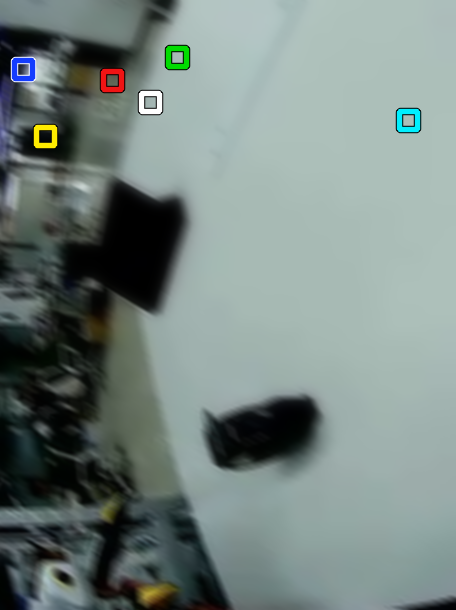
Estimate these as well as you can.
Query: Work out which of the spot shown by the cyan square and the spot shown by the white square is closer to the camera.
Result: The spot shown by the cyan square is closer to the camera.
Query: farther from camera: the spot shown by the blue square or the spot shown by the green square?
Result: The more distant is the spot shown by the blue square.
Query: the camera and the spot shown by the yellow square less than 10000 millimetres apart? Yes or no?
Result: Yes
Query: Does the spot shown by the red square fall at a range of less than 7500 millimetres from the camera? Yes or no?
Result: Yes
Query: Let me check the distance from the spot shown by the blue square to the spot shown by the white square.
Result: My estimate is 5634 millimetres.
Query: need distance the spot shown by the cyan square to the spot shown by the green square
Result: About 706 millimetres.
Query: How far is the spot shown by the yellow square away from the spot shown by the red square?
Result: Approximately 1286 millimetres.
